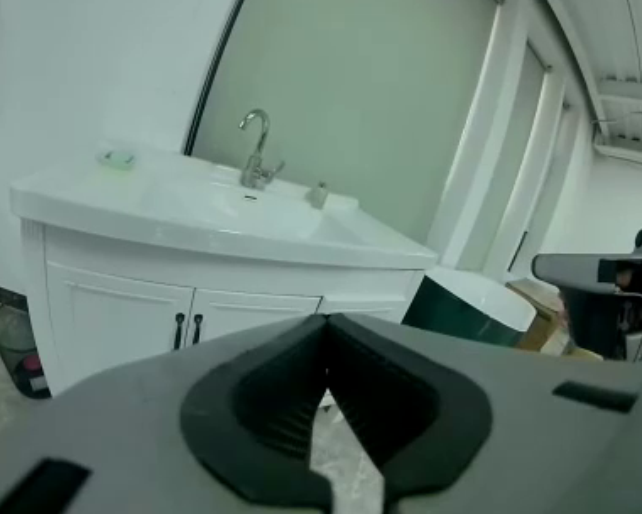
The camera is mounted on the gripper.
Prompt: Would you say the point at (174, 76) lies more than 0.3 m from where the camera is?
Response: yes

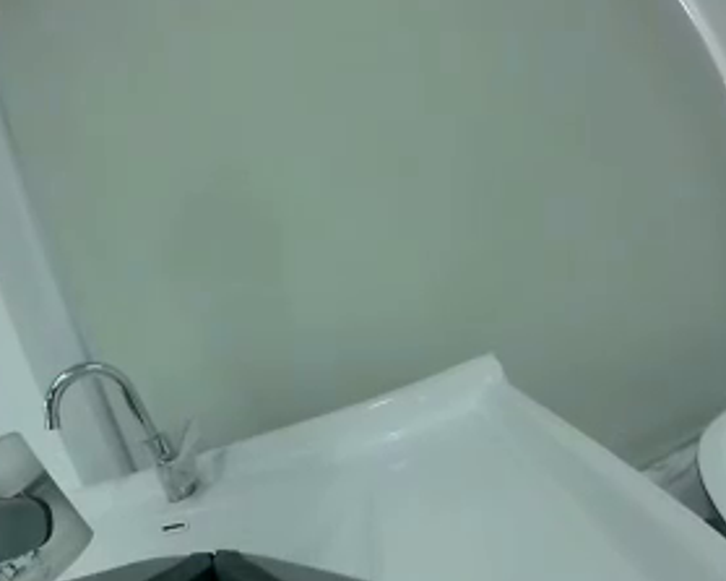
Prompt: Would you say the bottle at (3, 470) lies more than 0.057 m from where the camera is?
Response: yes

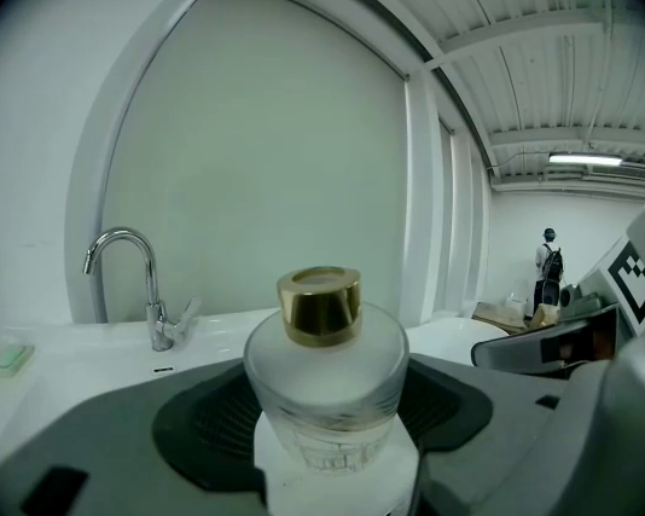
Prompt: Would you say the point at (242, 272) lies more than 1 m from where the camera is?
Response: no

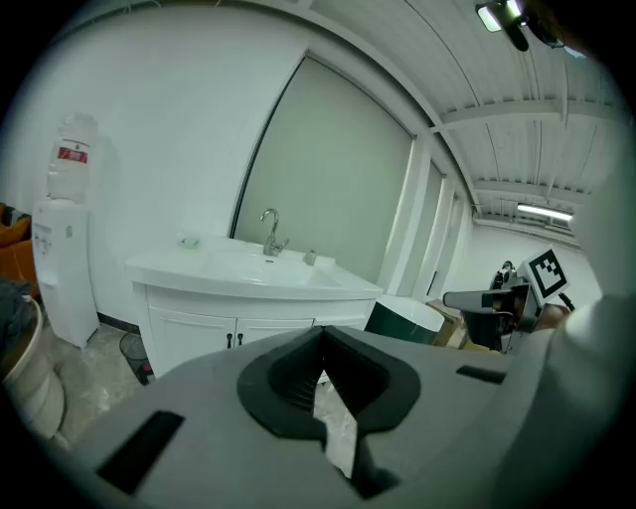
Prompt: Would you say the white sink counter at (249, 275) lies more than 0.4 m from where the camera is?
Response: yes

